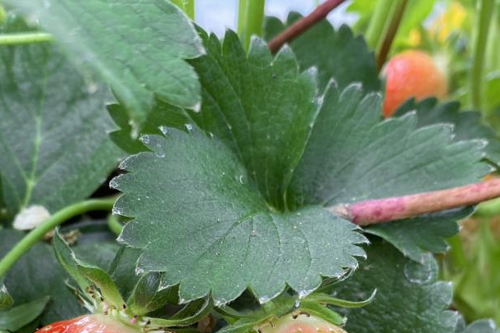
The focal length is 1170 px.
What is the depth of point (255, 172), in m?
0.24
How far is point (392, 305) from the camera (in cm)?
24.3
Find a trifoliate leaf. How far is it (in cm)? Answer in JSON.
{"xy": [274, 177], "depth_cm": 24.5}
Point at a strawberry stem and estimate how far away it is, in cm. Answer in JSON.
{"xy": [36, 239], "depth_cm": 24.5}
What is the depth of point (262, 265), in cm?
21.6
